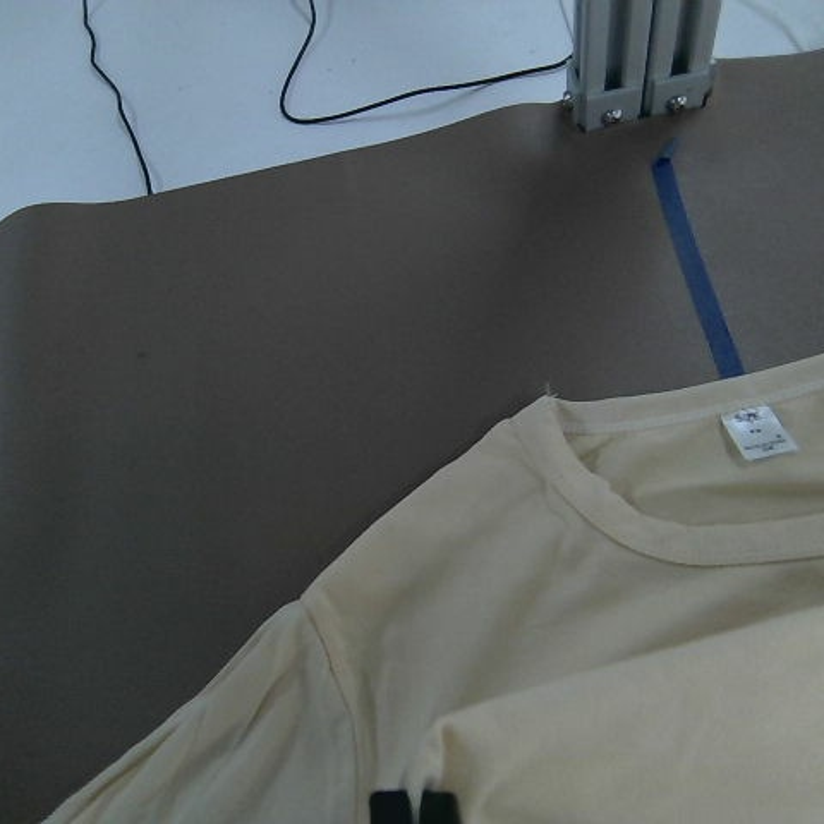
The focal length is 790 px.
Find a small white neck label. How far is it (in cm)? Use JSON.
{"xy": [757, 430], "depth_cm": 32.5}
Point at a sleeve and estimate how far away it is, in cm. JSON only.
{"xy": [258, 751], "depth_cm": 30.8}
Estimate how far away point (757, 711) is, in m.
0.206
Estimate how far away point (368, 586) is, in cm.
33.0
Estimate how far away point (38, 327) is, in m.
0.445
